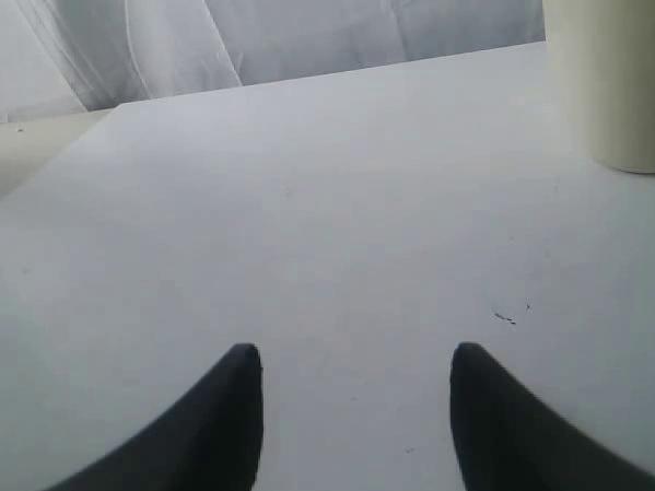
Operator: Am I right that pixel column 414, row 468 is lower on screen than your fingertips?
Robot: Yes.
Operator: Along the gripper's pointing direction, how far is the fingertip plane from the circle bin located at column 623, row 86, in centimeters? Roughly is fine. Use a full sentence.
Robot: Counting only the direction the gripper points, the circle bin located at column 623, row 86 is ahead of the jaw tips by 27 centimeters.
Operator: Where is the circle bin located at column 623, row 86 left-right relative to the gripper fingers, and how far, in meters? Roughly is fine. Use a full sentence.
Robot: Laterally, the circle bin located at column 623, row 86 lies away from the gripper tips by 0.18 meters right.
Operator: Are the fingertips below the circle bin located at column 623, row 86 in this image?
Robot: Yes.
